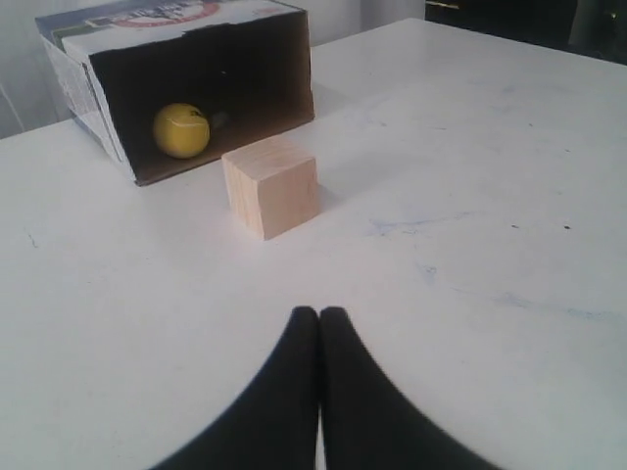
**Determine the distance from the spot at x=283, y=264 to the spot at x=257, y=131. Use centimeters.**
22.6 cm

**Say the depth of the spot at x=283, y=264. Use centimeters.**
38.6 cm

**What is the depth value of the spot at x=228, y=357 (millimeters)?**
312 mm

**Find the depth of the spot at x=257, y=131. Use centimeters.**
56.1 cm

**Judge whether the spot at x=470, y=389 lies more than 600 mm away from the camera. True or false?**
false

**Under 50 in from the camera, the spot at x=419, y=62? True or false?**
true

